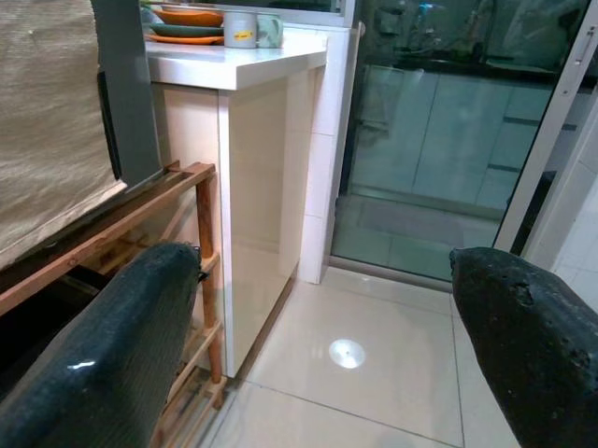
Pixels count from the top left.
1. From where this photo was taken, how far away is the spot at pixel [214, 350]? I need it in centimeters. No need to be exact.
83 cm.
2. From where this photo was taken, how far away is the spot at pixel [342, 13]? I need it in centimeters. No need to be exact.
102 cm.
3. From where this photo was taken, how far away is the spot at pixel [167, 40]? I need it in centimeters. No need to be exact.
93 cm.
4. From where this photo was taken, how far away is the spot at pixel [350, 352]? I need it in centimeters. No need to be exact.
110 cm.
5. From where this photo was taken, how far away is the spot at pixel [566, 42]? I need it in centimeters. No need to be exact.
98 cm.
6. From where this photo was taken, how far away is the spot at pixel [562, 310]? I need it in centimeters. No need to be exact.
7 cm.
